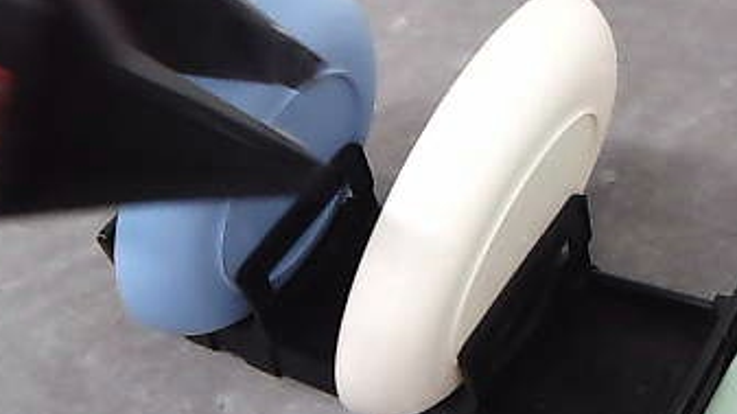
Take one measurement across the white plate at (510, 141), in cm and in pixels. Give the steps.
True size ≈ 18.2 cm
Opposite edges: (347, 403), (598, 10)
Size in pixels = √((598 − 347)² + (403 − 10)²) = 466 px
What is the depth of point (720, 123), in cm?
56.7
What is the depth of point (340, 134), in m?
0.514
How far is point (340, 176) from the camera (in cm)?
52.9
